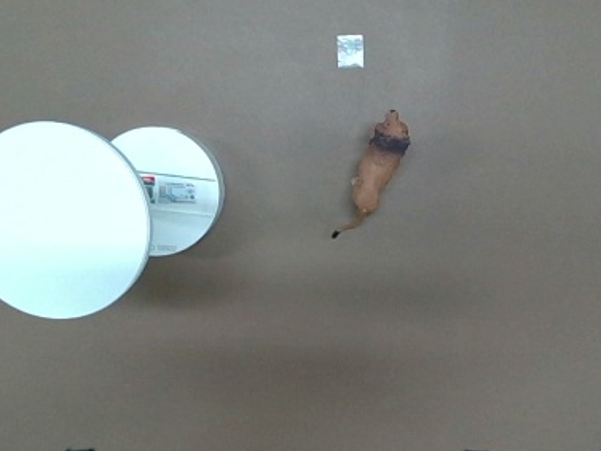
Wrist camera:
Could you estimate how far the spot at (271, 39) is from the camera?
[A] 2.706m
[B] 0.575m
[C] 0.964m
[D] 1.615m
[B] 0.575m
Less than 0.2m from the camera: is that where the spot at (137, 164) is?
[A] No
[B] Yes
[A] No
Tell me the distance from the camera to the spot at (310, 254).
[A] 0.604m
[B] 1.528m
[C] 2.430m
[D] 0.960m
[A] 0.604m
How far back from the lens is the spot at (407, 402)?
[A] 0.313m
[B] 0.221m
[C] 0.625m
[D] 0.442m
[C] 0.625m
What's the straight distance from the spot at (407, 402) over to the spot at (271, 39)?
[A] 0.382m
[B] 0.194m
[A] 0.382m
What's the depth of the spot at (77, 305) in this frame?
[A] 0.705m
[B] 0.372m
[B] 0.372m
